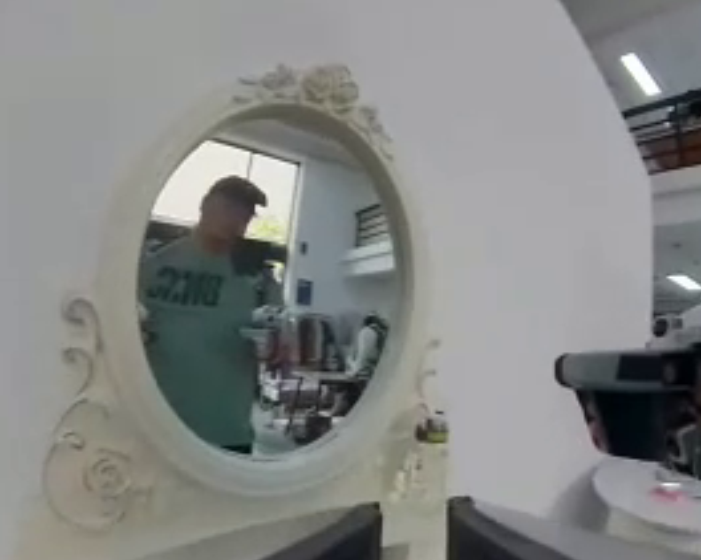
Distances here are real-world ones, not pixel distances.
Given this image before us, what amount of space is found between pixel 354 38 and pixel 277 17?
0.503ft

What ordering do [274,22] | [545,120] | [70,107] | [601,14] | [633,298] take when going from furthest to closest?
[601,14]
[633,298]
[545,120]
[274,22]
[70,107]

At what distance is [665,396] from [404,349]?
50.8cm

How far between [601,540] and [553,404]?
3.582 ft

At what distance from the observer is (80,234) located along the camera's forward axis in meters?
0.48

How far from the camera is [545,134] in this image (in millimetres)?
1037

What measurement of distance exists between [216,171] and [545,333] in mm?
873

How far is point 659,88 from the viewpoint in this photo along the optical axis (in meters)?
4.26

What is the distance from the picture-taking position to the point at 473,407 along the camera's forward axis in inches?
32.14

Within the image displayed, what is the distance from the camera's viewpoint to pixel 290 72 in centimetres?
62.8

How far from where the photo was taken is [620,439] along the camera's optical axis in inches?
10.61

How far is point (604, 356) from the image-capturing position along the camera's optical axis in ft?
0.83

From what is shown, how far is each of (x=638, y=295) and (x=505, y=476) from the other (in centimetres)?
106.9

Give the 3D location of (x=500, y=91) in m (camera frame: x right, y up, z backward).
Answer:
(0.372, 0.492, -0.937)

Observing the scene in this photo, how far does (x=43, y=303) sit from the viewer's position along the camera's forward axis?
458mm

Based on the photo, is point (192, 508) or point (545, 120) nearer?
point (192, 508)

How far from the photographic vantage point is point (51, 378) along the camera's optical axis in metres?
0.45

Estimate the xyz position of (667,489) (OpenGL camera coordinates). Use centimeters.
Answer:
(94.3, -63.2, -88.5)

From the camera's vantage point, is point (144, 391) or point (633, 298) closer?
point (144, 391)

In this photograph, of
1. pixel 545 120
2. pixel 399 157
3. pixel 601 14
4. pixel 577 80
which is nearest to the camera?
pixel 399 157

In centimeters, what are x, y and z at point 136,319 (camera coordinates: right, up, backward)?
(-28.7, -5.0, -51.4)

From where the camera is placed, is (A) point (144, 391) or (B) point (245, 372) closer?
(A) point (144, 391)

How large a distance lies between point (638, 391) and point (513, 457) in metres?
0.76
